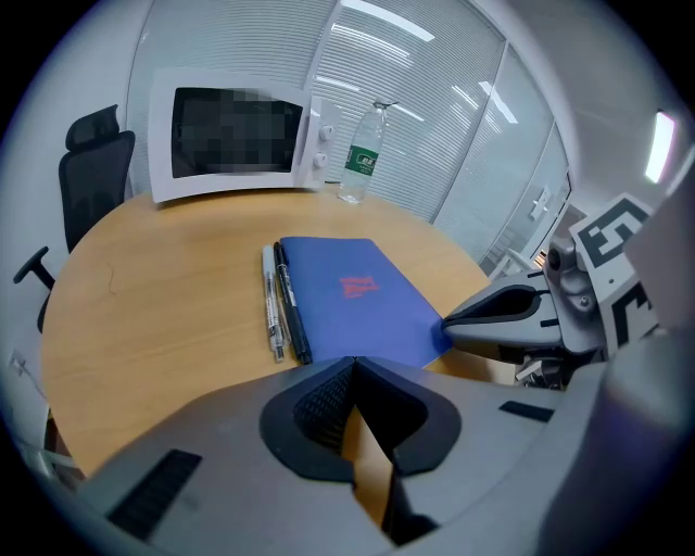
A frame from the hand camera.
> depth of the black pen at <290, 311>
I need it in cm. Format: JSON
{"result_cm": 13.2}
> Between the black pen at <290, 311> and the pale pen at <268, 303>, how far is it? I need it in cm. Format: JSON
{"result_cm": 1.9}
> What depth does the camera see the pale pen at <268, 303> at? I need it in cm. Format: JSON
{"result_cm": 12.7}
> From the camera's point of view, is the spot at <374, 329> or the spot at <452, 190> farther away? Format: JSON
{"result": "spot at <452, 190>"}
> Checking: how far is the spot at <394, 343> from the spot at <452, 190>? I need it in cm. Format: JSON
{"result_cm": 135.9}
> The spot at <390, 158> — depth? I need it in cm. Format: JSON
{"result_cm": 82.8}
